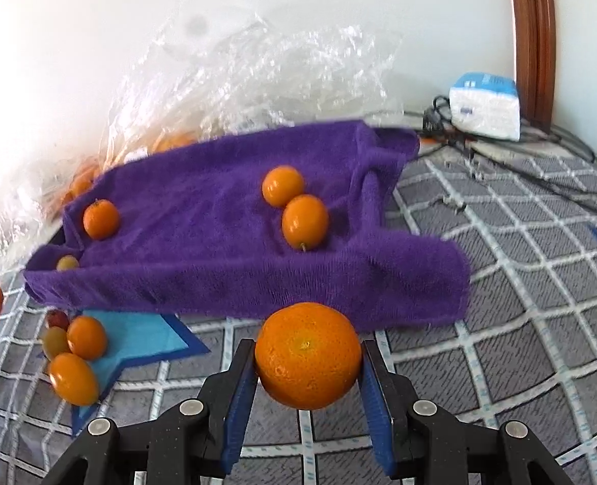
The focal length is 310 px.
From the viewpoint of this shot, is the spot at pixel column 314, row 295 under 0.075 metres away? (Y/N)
N
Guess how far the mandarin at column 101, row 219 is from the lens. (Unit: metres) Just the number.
0.274
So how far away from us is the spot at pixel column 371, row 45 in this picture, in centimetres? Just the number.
32.9
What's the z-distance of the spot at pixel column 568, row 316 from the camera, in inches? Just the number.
4.9
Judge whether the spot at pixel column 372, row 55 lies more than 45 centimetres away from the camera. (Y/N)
N
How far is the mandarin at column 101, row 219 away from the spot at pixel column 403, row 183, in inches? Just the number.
11.4
